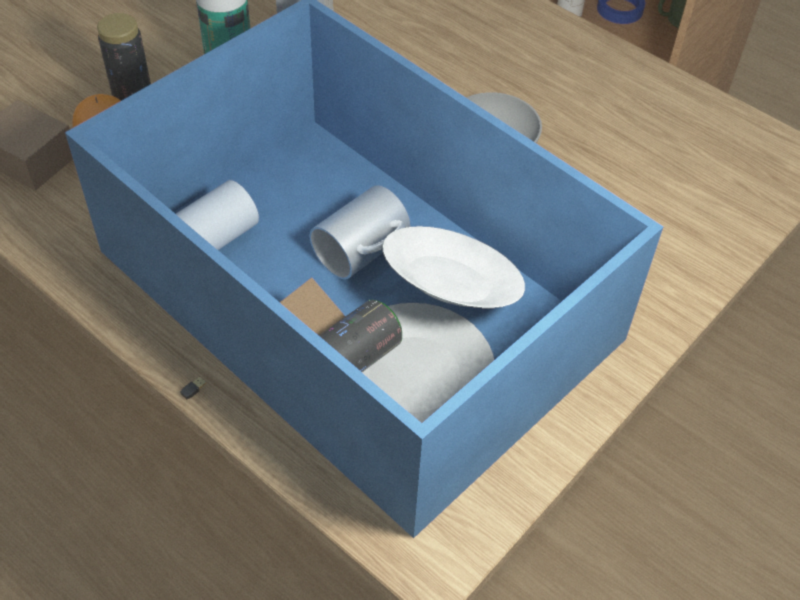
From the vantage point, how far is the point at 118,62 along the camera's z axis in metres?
1.526

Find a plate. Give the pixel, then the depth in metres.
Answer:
[453, 267], 1.364 metres

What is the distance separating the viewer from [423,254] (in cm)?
136.9

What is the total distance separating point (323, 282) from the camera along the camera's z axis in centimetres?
141.6

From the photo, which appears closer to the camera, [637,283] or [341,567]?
[637,283]

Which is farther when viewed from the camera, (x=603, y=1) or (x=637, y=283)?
(x=603, y=1)

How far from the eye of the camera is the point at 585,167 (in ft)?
5.154

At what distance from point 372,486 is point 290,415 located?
0.461 ft

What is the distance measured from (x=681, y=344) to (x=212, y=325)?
23.82 inches

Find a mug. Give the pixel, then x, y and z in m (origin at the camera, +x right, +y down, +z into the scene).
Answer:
(358, 231), at (-0.054, -0.090, 1.373)

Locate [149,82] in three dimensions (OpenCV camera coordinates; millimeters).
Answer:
(-380, -330, 1591)

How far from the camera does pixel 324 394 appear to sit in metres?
1.139

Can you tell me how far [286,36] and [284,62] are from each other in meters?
0.042

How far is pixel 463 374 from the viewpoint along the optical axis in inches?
52.06

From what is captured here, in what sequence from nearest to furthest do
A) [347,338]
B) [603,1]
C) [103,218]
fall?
1. [347,338]
2. [103,218]
3. [603,1]

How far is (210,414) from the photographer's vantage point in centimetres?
128.6

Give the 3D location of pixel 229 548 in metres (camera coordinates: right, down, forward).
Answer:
(-0.327, 0.476, 2.009)

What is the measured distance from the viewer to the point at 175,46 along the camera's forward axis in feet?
5.641

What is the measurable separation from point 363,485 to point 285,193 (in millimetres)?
494
